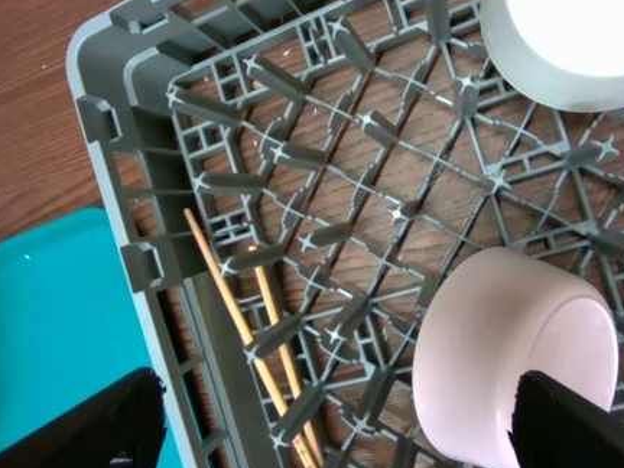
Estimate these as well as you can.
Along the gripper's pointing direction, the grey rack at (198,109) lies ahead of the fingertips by 22.6 cm.
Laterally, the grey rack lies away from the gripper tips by 8.9 cm to the left.
